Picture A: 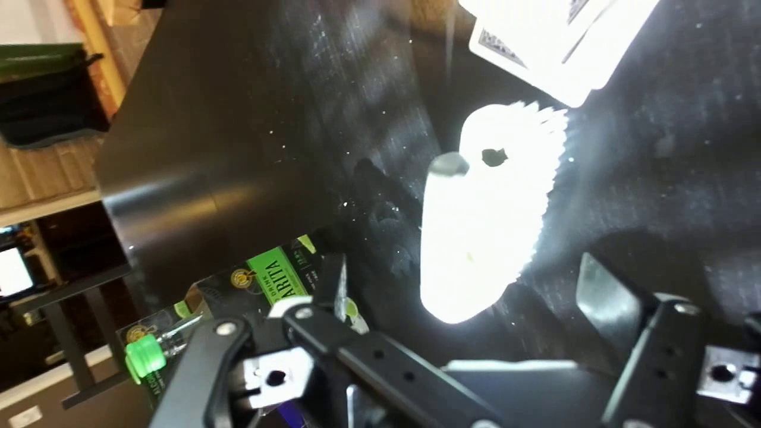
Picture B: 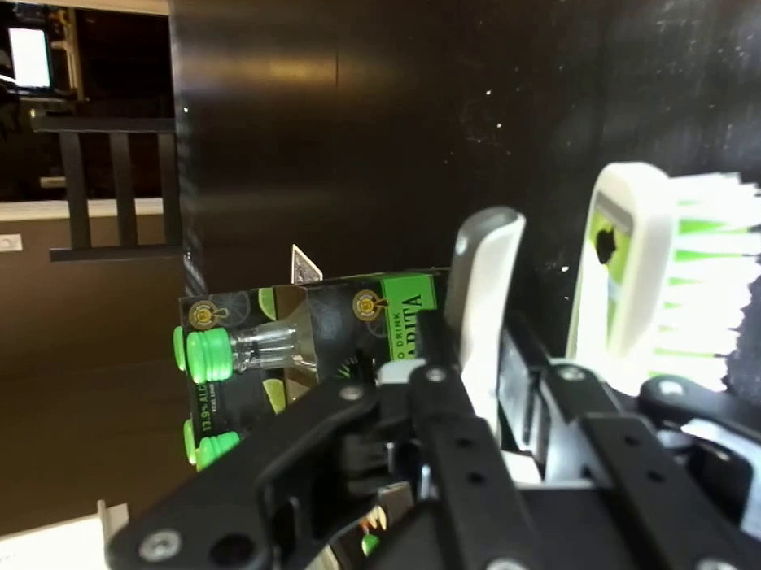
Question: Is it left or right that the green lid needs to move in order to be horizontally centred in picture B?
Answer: right

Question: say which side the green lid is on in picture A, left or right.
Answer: left

